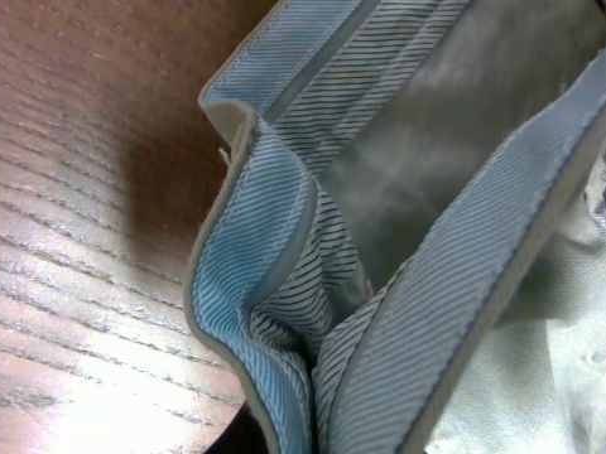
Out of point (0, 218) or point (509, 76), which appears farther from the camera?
point (509, 76)

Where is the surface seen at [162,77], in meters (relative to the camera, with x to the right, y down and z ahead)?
(-0.037, -0.039, 0.108)

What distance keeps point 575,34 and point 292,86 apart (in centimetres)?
10.0

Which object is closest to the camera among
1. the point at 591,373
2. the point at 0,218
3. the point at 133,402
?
the point at 0,218

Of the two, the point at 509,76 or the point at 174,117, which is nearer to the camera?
the point at 174,117

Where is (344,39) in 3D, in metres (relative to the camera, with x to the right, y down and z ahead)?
(0.012, -0.053, 0.114)

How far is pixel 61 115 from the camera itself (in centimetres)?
10.3

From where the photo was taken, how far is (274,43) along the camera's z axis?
109 mm

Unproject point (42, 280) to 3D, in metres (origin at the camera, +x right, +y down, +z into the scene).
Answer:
(-0.070, 0.014, 0.111)

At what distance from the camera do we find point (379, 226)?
0.429 feet

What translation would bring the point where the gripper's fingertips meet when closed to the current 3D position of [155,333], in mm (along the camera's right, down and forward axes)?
(-46, -2, 28)

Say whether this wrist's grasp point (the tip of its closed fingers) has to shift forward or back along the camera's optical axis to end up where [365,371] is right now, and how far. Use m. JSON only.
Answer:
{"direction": "back", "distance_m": 0.024}

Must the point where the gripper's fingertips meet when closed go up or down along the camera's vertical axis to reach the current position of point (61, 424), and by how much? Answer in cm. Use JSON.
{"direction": "down", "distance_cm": 2.5}

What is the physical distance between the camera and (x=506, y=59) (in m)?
0.131

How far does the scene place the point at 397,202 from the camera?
130mm

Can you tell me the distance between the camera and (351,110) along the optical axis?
4.81 inches

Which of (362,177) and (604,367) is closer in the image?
(362,177)

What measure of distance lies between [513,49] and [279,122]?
0.268 feet

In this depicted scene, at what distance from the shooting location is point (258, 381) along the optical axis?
7.2 centimetres

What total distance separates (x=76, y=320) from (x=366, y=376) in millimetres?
87

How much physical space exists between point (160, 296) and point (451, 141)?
0.102 meters

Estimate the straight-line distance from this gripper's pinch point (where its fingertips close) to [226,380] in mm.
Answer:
49

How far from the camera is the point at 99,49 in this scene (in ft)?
0.336

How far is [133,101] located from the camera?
107mm

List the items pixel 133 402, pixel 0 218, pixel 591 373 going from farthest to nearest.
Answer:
1. pixel 591 373
2. pixel 133 402
3. pixel 0 218

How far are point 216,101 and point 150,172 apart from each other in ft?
0.089

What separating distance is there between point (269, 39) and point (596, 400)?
20.9cm
